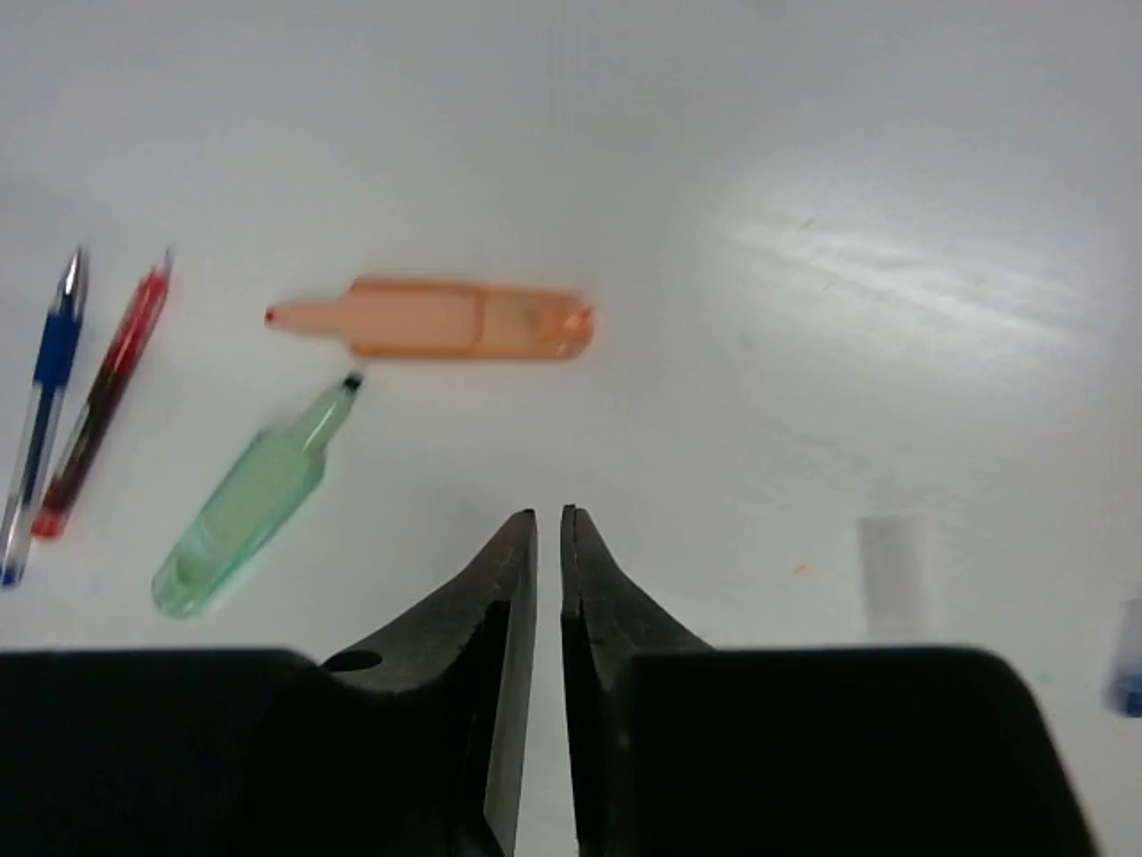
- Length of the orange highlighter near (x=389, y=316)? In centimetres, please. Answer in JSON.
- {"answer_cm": 11.6}
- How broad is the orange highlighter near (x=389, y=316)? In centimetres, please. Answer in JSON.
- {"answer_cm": 2.6}
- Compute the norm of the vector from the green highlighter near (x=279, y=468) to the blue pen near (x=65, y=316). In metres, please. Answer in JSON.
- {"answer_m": 0.103}
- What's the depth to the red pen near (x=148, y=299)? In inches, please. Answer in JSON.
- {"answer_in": 10.2}
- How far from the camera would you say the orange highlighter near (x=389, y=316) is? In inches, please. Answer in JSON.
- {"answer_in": 9.3}
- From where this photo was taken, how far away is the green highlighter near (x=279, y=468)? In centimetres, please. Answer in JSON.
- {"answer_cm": 25.2}
